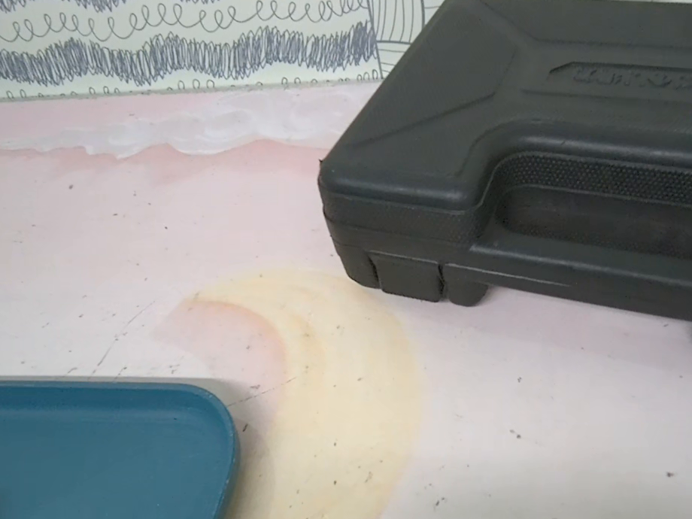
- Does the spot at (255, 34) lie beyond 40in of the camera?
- No
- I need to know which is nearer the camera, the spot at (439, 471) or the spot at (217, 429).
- The spot at (439, 471)
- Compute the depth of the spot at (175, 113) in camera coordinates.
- 17.0in
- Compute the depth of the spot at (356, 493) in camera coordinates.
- 7.1in
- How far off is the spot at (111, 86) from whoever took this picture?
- 20.1in
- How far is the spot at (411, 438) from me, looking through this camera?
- 7.5in
